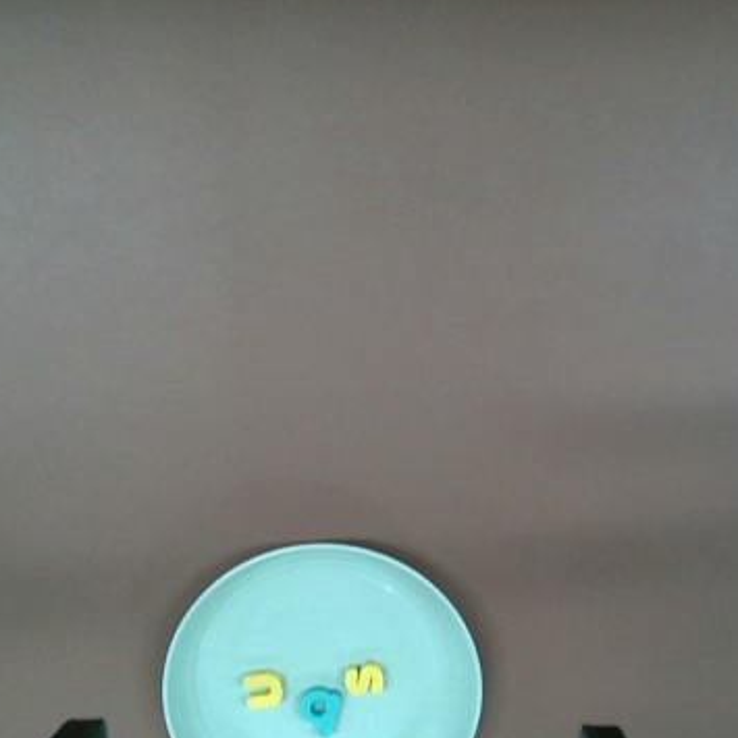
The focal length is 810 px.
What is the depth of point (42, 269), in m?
0.468
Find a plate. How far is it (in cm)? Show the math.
Pixel: (323, 674)
Opposite edges: (163, 690), (481, 690)
Size in the image = 481 − 163 = 318 px
Real size ≈ 19.7 cm
Depth = focal length × real size / size in the image = 810 × 19.7 / 318 = 50.2 cm
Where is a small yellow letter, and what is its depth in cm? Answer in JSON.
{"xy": [364, 676], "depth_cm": 51.1}
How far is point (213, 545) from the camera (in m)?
0.503
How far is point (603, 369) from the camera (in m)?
0.488
